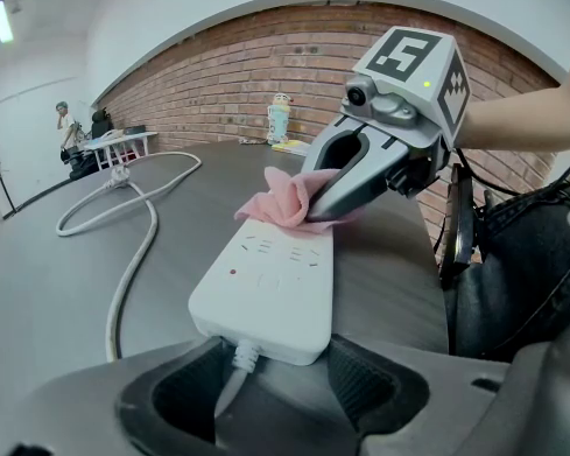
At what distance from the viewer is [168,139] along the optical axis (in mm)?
1356

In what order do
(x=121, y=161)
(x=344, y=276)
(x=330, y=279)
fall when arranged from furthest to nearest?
1. (x=121, y=161)
2. (x=344, y=276)
3. (x=330, y=279)

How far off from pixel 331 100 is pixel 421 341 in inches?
34.51

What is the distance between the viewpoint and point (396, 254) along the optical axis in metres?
0.204

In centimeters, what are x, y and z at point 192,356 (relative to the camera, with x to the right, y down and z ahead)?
(-3.6, 5.0, 5.3)

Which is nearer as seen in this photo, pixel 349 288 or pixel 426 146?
pixel 426 146

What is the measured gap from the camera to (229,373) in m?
0.085

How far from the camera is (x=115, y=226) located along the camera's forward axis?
0.176m

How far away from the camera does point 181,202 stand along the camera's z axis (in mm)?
243

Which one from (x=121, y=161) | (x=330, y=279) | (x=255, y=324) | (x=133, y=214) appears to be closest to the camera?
(x=255, y=324)

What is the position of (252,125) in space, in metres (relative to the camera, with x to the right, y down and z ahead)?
(-0.175, -0.580, 0.925)

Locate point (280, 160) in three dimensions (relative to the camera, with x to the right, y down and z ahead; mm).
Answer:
(-13, -208, 532)

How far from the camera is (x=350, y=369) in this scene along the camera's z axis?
5.9 cm

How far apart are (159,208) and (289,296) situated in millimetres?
237

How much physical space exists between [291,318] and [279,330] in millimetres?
13

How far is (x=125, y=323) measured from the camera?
0.088 m

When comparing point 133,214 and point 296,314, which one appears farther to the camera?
point 133,214

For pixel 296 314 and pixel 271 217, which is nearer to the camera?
pixel 296 314

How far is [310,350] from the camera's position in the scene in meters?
0.089

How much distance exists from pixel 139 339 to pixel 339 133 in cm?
24.3

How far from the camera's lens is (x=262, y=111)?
0.862 m

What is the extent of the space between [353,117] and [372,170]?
0.070 m

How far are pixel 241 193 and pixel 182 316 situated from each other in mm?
222
